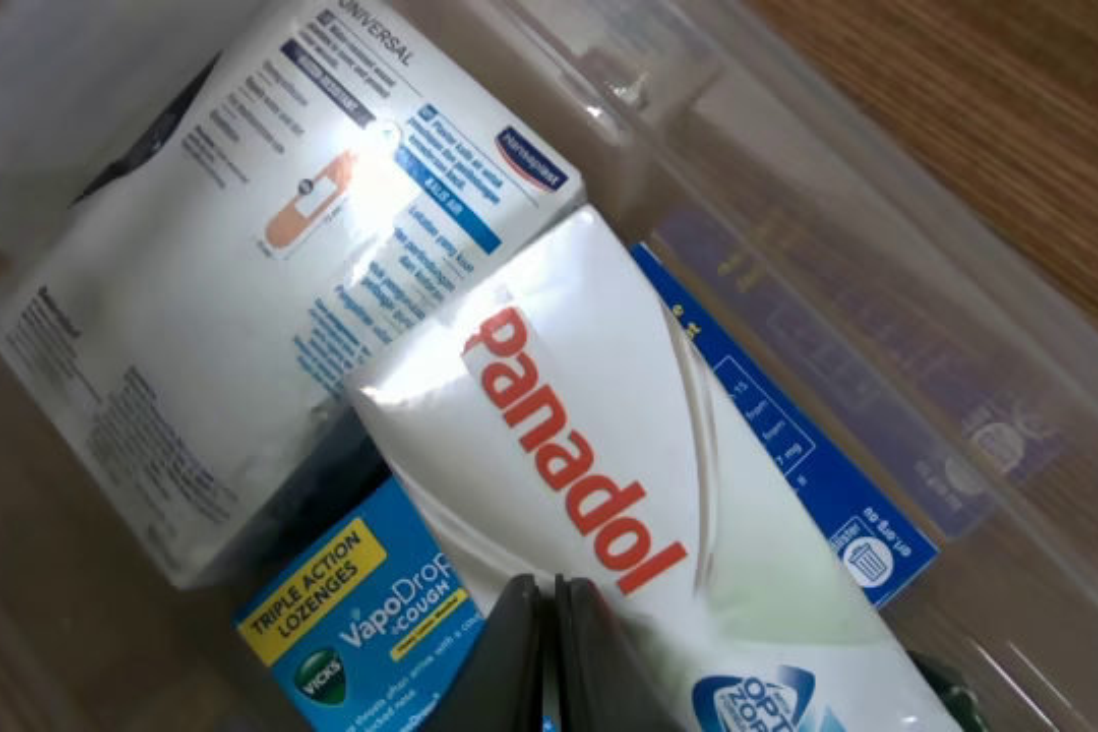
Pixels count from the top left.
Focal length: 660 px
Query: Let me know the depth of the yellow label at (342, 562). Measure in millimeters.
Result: 126 millimeters or so.
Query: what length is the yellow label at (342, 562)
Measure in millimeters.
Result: 32 millimeters end to end.
